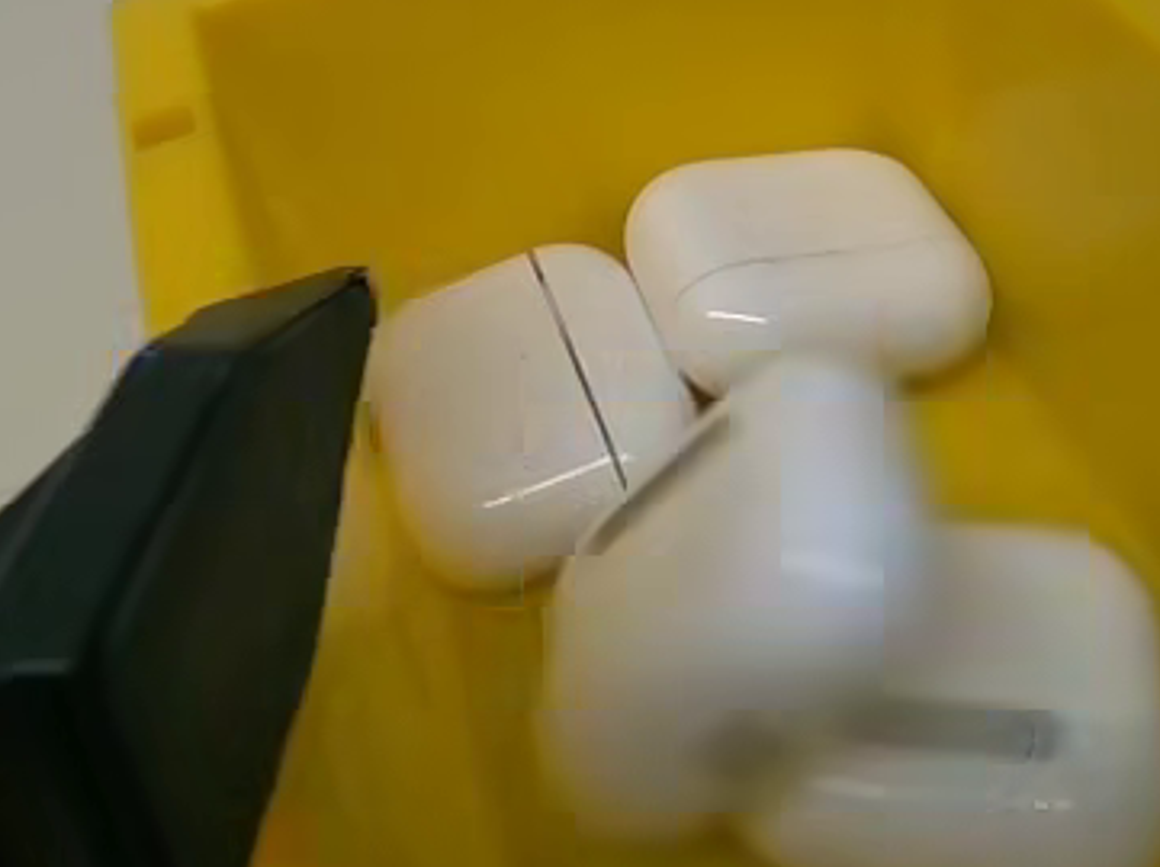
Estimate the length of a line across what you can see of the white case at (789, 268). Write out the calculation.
True size ≈ 5.0 cm
Edges: (636, 281), (975, 253)
Size in the image = √((975 - 636)² + (281 - 253)²) = 340 px
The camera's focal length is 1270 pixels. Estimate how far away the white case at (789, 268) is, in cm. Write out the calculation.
Distance = focal length × true size / size in the image = 1270 × 5.0 / 340 = 18.7 cm
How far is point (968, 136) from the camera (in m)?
0.186
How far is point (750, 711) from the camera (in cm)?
12.8
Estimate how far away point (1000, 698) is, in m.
0.136
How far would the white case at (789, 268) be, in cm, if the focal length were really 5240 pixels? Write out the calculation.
Distance = focal length × true size / size in the image = 5240 × 5.0 / 340 = 77.1 cm
